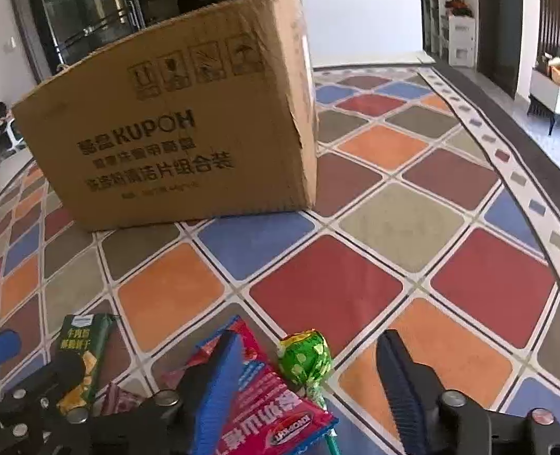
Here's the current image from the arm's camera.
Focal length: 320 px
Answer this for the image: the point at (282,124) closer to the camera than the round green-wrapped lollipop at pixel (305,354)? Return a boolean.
False
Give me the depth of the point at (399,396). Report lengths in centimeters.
It's 8.1 centimeters away.
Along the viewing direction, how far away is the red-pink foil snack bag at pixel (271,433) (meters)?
0.104 meters from the camera.
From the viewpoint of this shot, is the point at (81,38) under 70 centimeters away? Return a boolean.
False
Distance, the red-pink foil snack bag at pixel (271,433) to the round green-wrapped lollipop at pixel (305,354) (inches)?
roughly 1.4 inches
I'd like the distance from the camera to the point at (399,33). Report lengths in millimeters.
That's 1123 millimeters.
